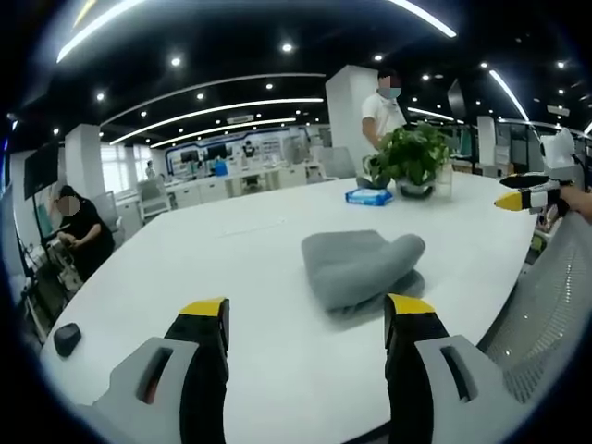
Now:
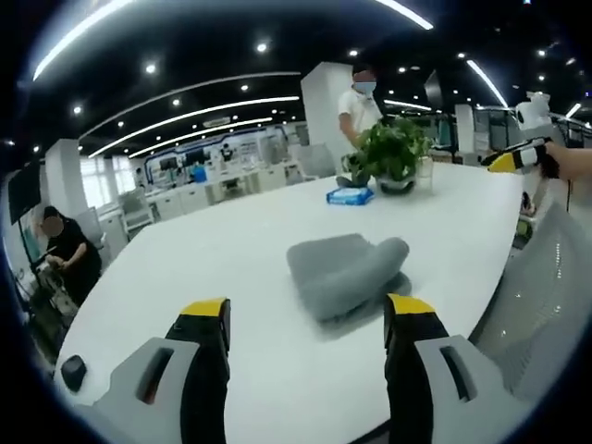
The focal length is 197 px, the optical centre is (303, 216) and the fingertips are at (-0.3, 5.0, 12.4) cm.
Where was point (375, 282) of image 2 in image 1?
[388, 277]
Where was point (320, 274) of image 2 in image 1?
[333, 265]
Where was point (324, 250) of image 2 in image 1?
[339, 242]
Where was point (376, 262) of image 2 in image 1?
[389, 257]
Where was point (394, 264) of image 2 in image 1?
[408, 261]
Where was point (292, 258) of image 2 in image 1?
[306, 249]
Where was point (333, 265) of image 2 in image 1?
[346, 258]
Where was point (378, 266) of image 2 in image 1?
[392, 262]
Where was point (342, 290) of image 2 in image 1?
[354, 282]
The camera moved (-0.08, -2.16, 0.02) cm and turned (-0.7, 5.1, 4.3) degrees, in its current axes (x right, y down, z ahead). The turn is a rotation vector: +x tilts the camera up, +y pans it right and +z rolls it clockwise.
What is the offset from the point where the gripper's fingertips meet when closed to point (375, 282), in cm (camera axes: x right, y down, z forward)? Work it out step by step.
Same point in image 1: (388, 277)
Lens distortion: too large to triangulate
Depth by eye ≈ 25.7 cm
Right of the camera ≈ 10.3 cm
Down from the camera ≈ 9.5 cm
From the fingertips = (right, down, depth) - fingertips = (10.3, 9.5, 25.7) - (-0.3, 5.0, 12.4) = (10.6, 4.5, 13.3) cm
If I closed now, would that point be between the fingertips? no
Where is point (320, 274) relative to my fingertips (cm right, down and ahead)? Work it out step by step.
Same point in image 1: (333, 265)
Lens distortion: small
Without the rotation = (333, 265) rotated by (0.7, -5.1, -4.3) degrees = (319, 260)
Disparity in y = 260 - 274 = -14 px
Pixels from centre = 260 - 216 = 44 px
Depth = (focal length · move down - pixels from centre · move ahead) / disparity = (197 · (-2.16) - 44 · 0.02) / (-14) = (-425.52 - 0.88) / (-14) = -426.4 / (-14) = 30.5 cm
Right of the camera ≈ 2.7 cm
Down from the camera ≈ 9.3 cm
From the fingertips = (right, down, depth) - fingertips = (2.7, 9.3, 30.5) - (-0.3, 5.0, 12.4) = (3.0, 4.3, 18.1) cm
If I closed now, would that point be between the fingertips? no
